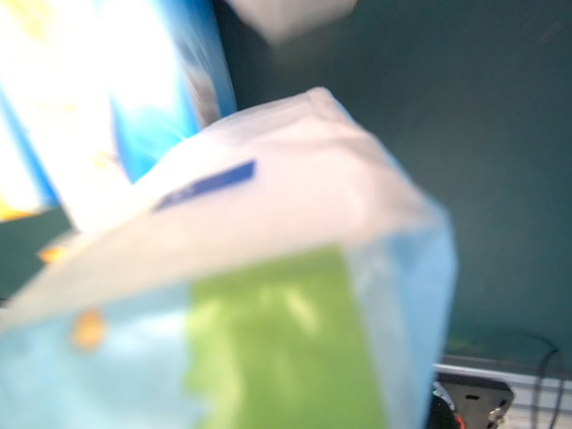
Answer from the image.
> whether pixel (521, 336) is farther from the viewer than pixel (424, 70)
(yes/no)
Yes
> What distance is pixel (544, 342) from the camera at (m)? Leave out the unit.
0.229
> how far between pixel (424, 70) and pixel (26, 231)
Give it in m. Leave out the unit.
0.344
